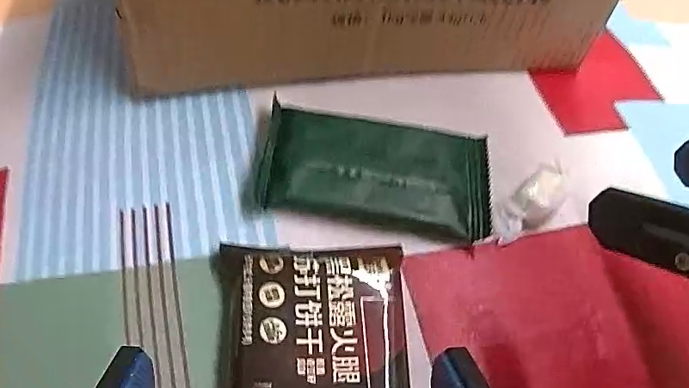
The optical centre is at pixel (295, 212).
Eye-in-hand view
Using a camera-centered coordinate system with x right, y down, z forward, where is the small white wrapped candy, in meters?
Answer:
(0.102, -0.010, 0.205)
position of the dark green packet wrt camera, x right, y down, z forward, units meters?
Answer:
(0.030, -0.016, 0.198)
